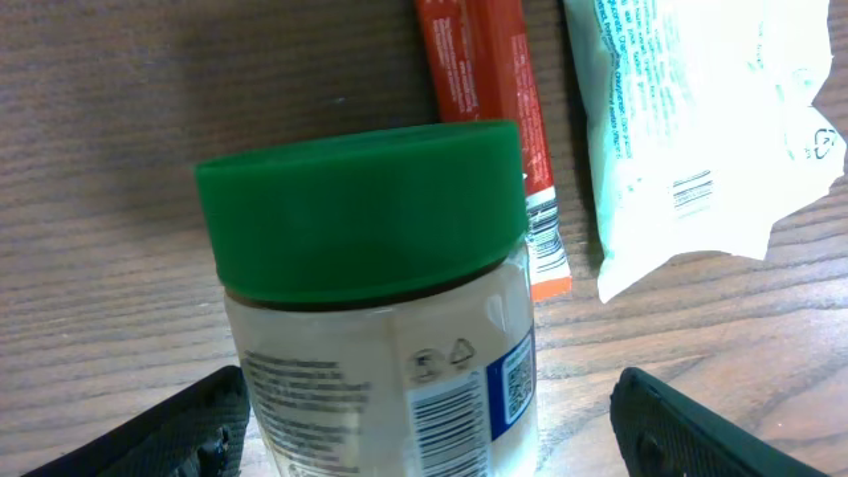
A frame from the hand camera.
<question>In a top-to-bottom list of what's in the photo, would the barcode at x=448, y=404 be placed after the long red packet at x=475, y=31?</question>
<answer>yes</answer>
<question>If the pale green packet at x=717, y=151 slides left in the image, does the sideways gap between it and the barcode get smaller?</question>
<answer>yes</answer>
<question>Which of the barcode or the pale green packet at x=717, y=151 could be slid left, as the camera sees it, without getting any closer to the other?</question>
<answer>the barcode</answer>
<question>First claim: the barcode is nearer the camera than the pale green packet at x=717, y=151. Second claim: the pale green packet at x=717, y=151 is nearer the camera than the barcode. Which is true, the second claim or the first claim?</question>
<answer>the first claim</answer>
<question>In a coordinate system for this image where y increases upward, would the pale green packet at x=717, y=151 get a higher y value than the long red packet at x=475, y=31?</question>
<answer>no</answer>
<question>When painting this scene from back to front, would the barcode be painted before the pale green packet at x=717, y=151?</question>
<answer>no</answer>
